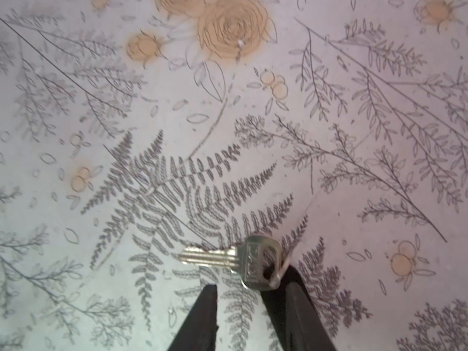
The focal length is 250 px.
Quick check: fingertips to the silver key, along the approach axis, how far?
Roughly 31mm ahead of the tips.
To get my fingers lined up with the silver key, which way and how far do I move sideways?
Should be 4mm left.
